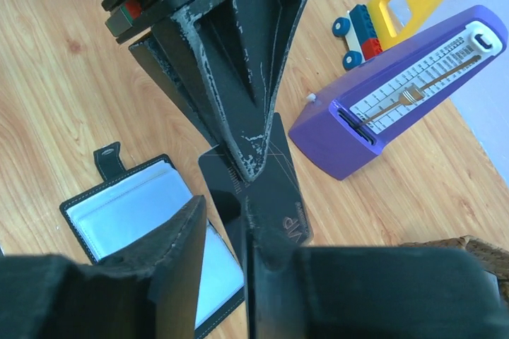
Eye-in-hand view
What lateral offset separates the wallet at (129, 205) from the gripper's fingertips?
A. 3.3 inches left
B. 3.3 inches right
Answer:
A
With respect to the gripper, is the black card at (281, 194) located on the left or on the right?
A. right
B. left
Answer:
A
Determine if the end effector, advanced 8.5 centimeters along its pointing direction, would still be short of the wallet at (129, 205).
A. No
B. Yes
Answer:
A
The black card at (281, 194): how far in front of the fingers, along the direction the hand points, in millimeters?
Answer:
11 millimeters
